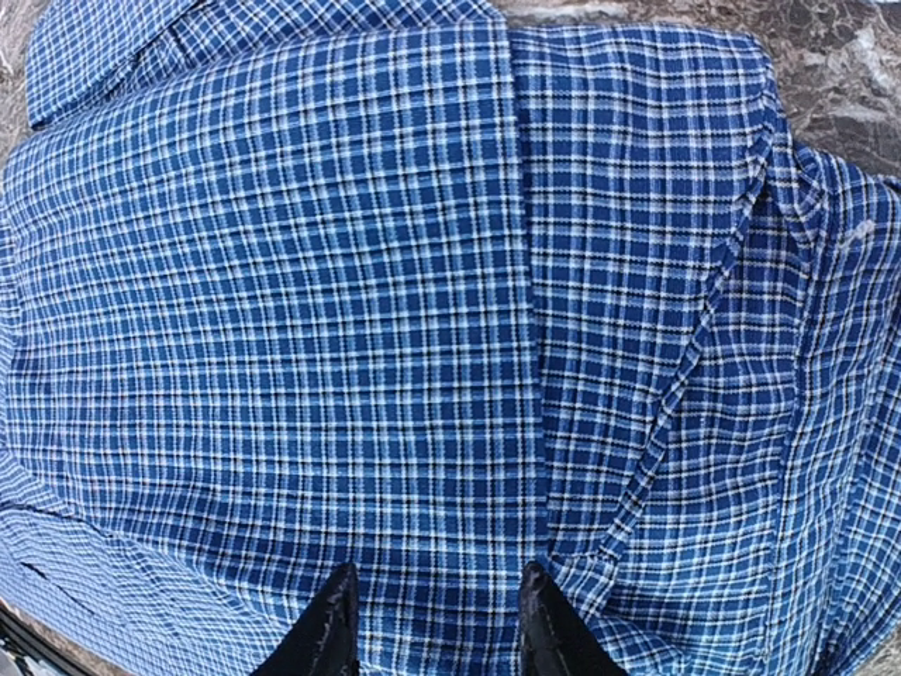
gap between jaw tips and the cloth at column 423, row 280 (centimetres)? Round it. 7 cm
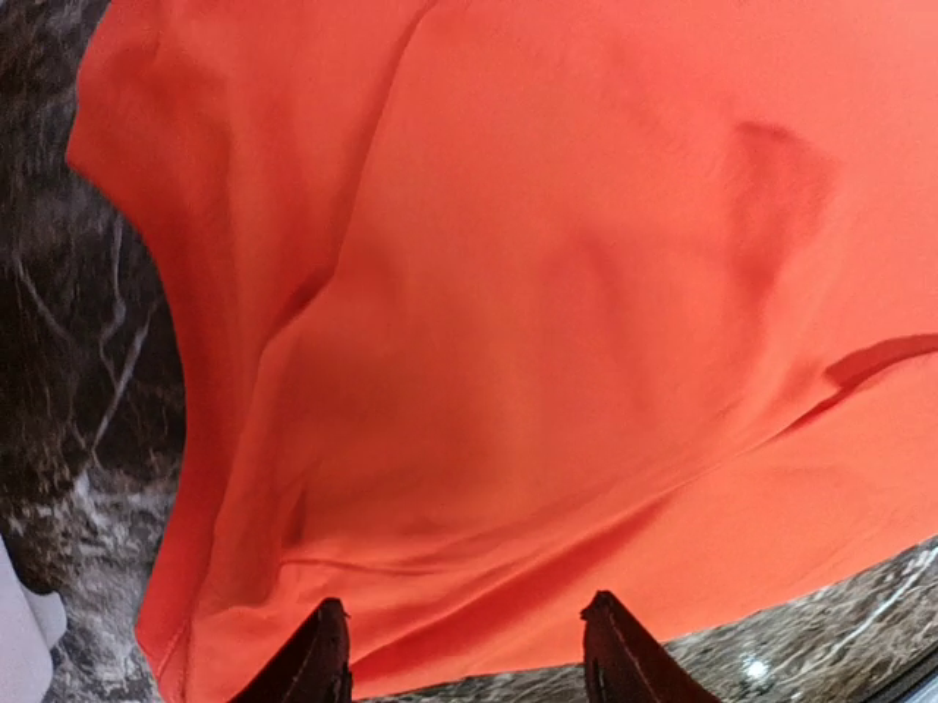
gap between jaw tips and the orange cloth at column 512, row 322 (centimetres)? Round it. 7 cm
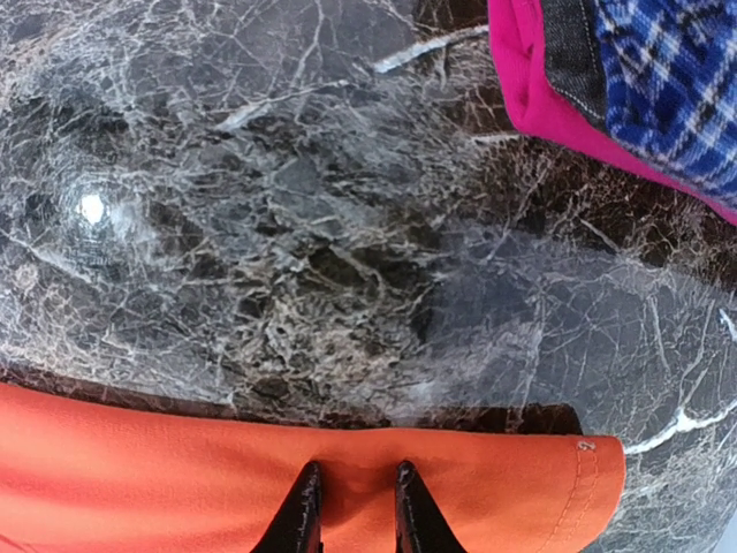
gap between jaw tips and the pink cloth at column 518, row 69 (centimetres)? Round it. 11 cm
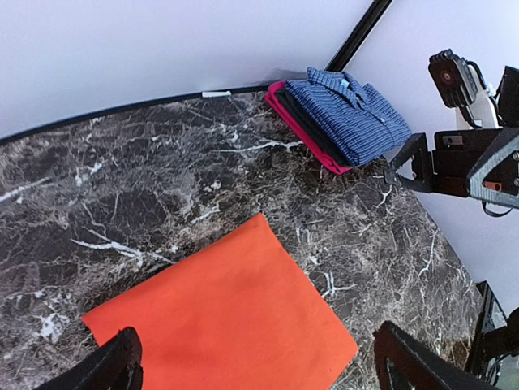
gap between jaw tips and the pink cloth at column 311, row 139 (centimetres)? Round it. 44 cm
